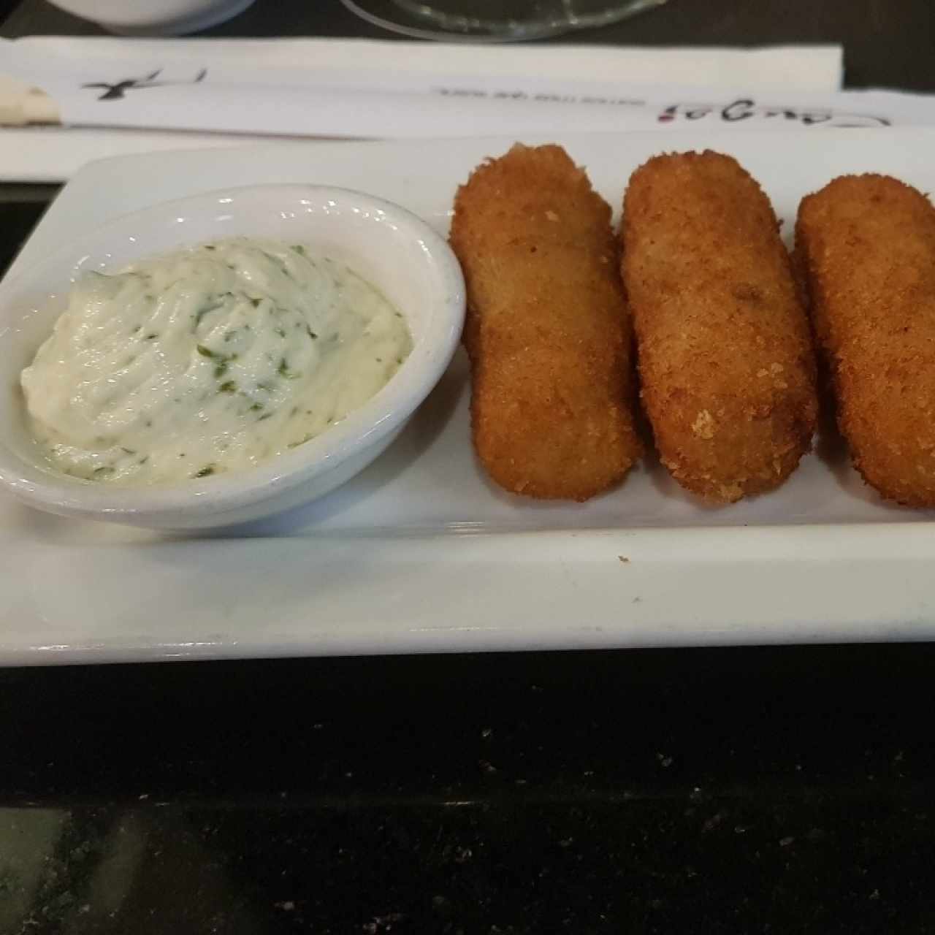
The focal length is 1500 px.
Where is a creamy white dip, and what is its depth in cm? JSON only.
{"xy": [209, 361], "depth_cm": 26.6}
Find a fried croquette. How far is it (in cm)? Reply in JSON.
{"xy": [546, 327], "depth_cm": 29.1}
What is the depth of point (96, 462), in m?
0.265
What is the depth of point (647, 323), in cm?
29.3
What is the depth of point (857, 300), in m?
0.290
